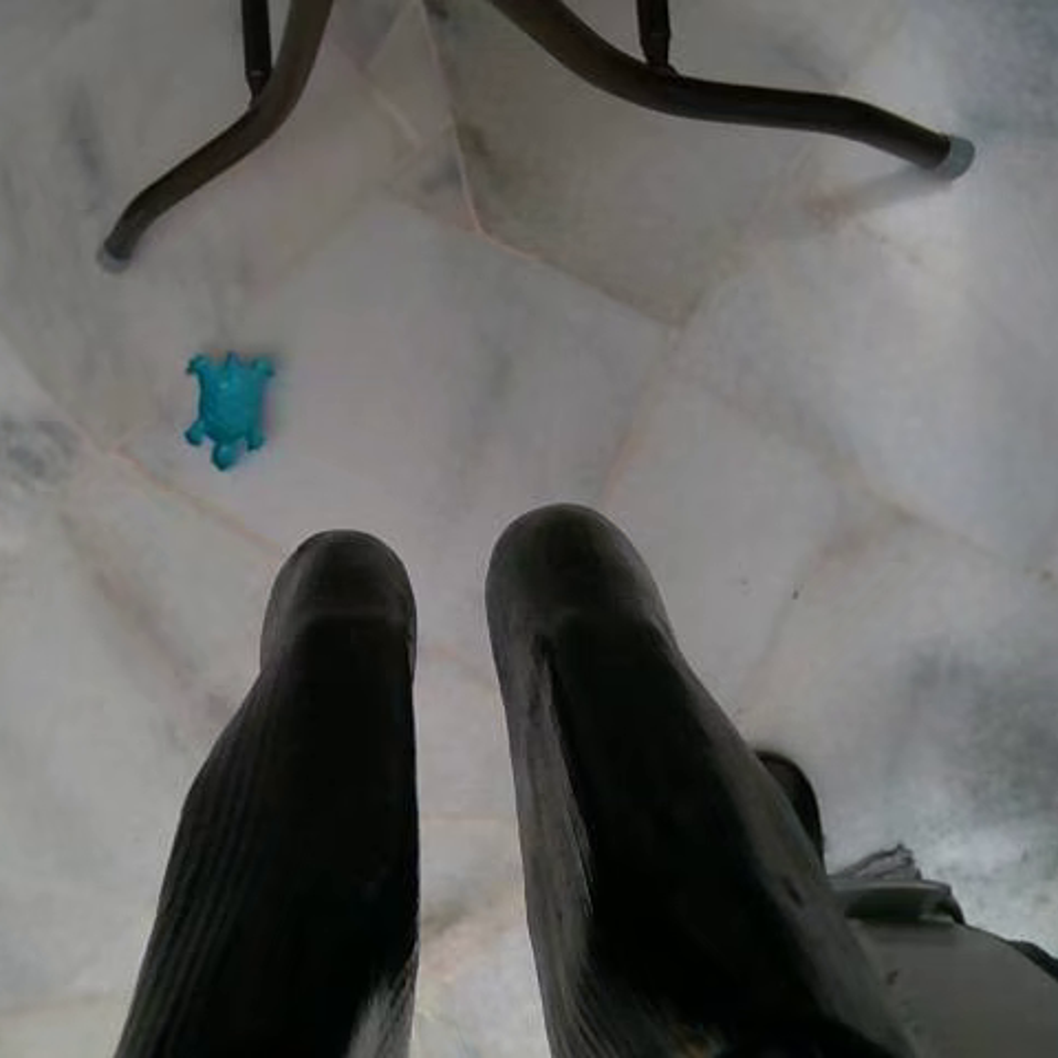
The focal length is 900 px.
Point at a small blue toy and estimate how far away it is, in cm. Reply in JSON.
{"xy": [225, 406], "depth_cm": 70.1}
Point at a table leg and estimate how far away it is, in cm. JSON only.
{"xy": [234, 133], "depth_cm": 57.1}
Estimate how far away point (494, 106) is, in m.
0.677
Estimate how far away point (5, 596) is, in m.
0.770
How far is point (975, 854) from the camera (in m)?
0.590
